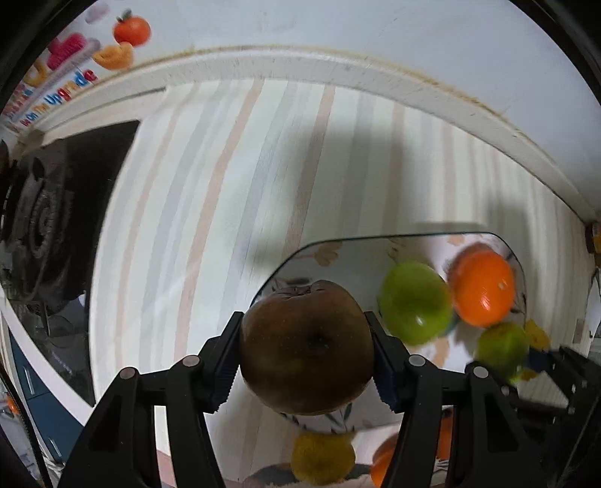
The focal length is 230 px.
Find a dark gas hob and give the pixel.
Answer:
(56, 210)

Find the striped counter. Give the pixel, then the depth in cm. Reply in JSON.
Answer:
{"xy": [233, 180], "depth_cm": 19.7}

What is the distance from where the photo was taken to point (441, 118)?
0.203m

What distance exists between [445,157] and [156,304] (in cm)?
33.4

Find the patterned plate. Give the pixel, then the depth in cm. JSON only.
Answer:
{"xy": [361, 248], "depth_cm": 16.7}

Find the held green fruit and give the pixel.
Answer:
(502,351)

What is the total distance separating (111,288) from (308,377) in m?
0.242

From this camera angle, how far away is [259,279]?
0.189 meters

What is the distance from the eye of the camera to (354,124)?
203mm

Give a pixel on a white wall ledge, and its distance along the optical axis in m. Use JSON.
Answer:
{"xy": [301, 64], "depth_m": 0.183}

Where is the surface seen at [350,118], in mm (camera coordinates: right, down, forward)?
(50, -141, 204)

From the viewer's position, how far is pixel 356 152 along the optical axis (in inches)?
7.87

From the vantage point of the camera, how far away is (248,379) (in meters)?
0.081

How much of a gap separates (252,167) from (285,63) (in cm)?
12.8

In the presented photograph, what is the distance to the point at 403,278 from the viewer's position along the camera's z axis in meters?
0.142

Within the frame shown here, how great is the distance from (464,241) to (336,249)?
118mm

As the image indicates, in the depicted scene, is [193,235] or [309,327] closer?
[309,327]

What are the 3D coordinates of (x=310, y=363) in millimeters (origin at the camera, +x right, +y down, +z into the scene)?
(3, 37, 72)

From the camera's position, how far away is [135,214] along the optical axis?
0.195 meters

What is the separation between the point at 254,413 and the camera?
0.576 feet

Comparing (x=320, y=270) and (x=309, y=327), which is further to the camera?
(x=320, y=270)

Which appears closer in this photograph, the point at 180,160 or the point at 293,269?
the point at 293,269

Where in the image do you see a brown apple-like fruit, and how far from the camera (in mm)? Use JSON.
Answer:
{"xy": [306, 345], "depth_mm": 74}
